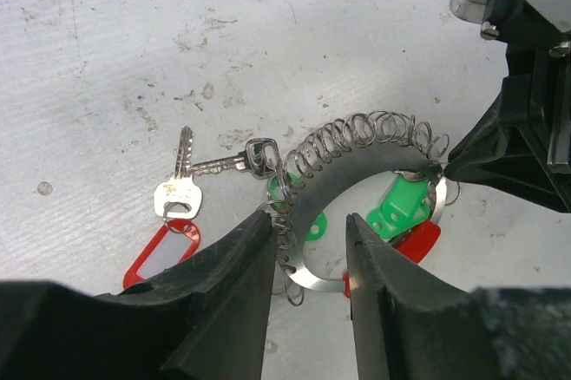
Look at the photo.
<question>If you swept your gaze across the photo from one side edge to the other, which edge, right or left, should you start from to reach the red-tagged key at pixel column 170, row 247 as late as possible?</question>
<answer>Right</answer>
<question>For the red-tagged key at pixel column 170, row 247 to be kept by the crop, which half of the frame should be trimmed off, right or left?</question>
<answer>Right</answer>
